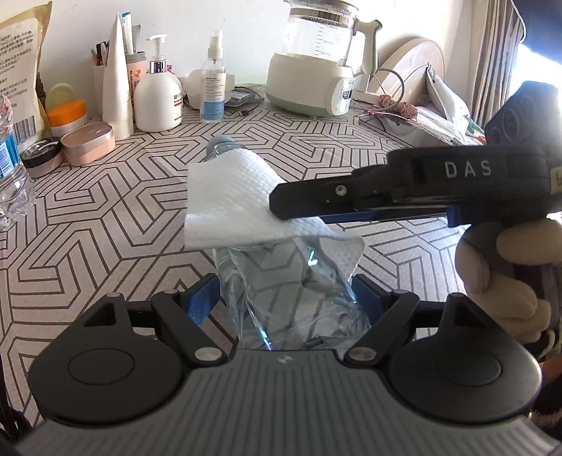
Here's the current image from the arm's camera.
white pump bottle (x, y) ... (157, 102)
measured distance pixel (441, 308) to the spray bottle seen at (212, 91) ... 15.0 inches.
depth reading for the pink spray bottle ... Not in frame.
